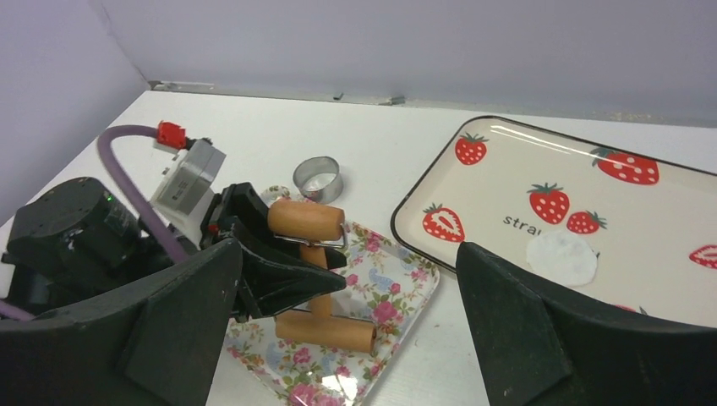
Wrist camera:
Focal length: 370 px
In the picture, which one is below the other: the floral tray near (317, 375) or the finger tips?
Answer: the floral tray near (317, 375)
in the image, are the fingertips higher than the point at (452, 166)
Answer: no
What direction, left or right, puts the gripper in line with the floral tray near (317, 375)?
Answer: left
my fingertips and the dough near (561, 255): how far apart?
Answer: approx. 35.5 cm
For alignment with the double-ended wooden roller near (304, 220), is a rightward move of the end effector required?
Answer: no
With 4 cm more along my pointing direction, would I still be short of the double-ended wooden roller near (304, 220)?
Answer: yes
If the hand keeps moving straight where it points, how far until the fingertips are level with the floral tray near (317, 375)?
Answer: approx. 2.6 cm
